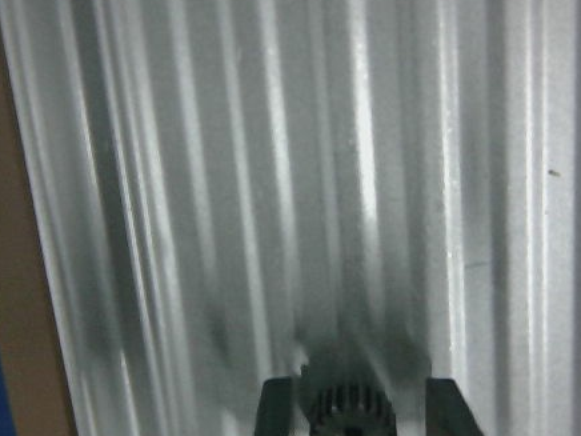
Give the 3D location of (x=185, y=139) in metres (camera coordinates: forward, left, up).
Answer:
(0.147, 0.025, 0.019)

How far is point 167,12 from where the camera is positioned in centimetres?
13.9

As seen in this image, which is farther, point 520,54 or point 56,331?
point 56,331

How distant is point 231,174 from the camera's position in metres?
0.148

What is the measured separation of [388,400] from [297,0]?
0.101 meters

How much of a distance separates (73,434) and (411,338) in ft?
0.305

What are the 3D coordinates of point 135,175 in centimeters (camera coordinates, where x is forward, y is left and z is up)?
(14.9, 3.7, 1.0)

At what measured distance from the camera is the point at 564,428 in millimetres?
163

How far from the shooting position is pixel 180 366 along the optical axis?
16.2 centimetres

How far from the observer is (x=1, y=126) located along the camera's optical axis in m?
0.149

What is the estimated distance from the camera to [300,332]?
0.159m

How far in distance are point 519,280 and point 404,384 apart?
0.040m

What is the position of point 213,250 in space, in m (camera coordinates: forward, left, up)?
(0.154, 0.019, -0.008)

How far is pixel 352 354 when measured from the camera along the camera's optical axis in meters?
0.160

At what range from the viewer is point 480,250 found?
15.1 centimetres

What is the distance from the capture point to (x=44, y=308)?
0.160 meters

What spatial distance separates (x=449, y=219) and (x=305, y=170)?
0.121ft

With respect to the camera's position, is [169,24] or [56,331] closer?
[169,24]

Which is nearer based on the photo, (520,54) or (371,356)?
(520,54)

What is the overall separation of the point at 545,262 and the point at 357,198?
0.049 metres
